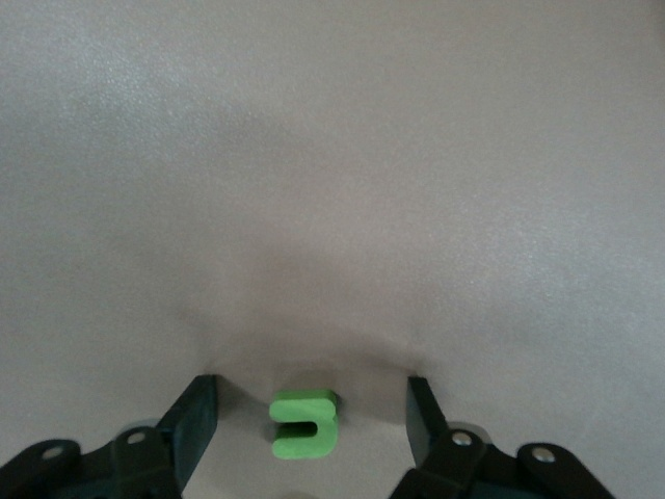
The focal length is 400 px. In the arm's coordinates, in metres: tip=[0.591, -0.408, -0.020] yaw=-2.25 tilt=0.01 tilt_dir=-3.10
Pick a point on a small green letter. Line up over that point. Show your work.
Small green letter: pixel (302, 424)
Going straight down, the gripper lands at: (310, 406)
Offset right in the image ≈ -0.002 m
Offset up in the image ≈ 0.000 m
Image right, in the arm's axes = (cos(yaw), sin(yaw)) = (cos(-2.25), sin(-2.25)) = (-0.628, -0.778)
Image up, in the arm's axes = (-sin(yaw), cos(yaw)) = (0.778, -0.628)
Move = offset right · image right + offset up · image up = -0.002 · (-0.628, -0.778) + 0.000 · (0.778, -0.628) = (0.001, 0.002) m
New position = tip + move = (0.591, -0.408) + (0.001, 0.002) = (0.592, -0.406) m
Distance to move = √(0.001² + 0.002²) = 0.002 m
Lined up to begin with (within 0.02 m)? 0.002 < 0.02, so yes
